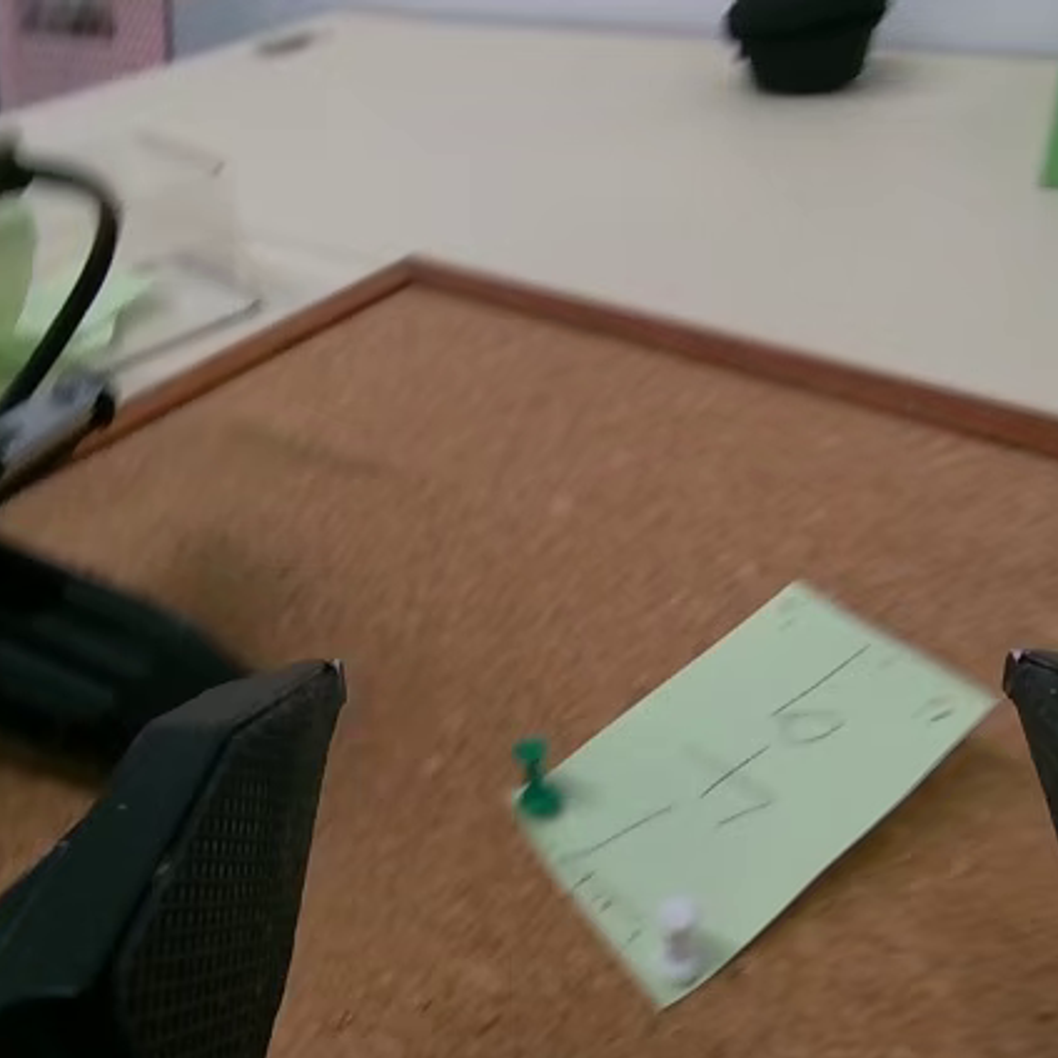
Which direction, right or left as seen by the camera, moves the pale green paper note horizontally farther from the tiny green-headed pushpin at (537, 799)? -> right
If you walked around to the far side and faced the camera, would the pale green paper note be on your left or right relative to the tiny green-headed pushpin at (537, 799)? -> left
